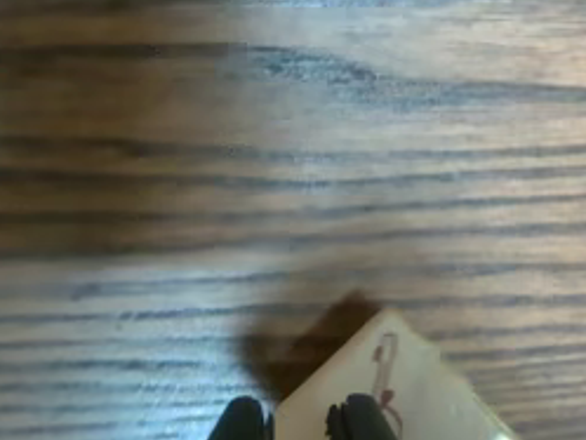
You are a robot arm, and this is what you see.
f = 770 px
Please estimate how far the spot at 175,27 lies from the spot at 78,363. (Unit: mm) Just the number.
54
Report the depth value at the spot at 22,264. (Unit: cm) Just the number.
11.5
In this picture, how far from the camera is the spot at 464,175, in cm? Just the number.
12.2
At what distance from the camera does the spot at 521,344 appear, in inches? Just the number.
5.2
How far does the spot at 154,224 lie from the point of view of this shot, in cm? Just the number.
11.6
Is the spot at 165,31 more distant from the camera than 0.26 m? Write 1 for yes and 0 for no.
0
